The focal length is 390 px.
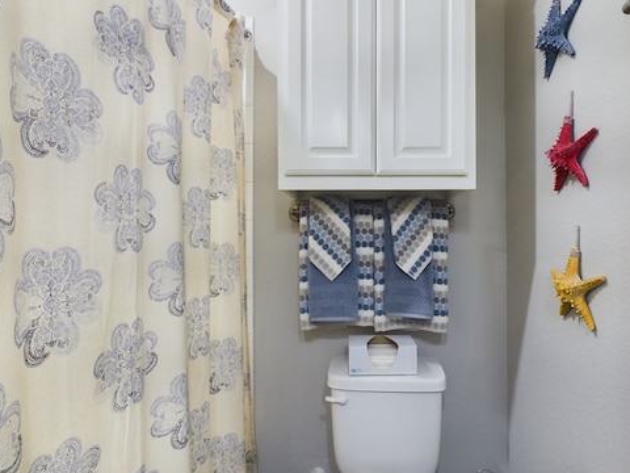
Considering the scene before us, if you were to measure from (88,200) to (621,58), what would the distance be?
1.09 m

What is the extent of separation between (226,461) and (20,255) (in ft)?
3.03

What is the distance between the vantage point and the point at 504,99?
4.59ft

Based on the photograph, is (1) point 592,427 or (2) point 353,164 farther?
(2) point 353,164

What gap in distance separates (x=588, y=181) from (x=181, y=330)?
3.32 feet

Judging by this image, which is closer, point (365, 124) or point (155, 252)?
point (155, 252)

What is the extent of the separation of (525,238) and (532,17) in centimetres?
70

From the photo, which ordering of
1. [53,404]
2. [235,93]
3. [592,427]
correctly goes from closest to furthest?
[53,404] < [592,427] < [235,93]

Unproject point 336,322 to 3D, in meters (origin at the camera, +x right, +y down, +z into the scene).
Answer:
(0.08, 0.31, 1.43)

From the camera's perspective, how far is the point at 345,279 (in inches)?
55.2

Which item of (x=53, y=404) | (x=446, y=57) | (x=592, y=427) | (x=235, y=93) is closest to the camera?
(x=53, y=404)

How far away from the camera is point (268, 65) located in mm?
1520

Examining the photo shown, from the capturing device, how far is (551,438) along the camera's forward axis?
1.06 m

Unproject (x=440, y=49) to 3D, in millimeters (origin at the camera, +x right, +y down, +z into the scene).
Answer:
(374, -556, 1122)

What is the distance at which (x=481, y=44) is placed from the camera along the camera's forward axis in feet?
4.59

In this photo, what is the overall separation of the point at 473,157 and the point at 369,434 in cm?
94

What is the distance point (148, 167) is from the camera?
0.86 m

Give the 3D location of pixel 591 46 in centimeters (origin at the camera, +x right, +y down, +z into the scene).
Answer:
(66, -45, 87)

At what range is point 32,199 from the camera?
63 centimetres

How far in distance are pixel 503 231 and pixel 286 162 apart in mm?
853

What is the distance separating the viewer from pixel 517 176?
131 centimetres

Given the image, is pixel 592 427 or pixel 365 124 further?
pixel 365 124

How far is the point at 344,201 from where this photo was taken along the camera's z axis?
54.8 inches
